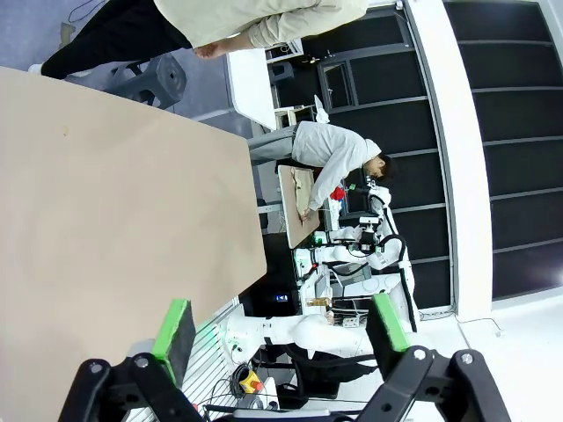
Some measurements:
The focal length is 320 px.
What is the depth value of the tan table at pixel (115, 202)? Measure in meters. That's 0.605 meters.
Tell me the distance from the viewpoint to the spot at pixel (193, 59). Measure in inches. Maybe 103.9 inches.
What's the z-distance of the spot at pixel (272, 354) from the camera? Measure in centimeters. The depth is 298.3 centimeters.
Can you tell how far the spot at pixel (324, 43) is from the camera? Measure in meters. 4.840 meters or so.
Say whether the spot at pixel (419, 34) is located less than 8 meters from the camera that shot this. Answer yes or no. Yes.
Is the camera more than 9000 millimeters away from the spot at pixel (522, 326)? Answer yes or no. No.
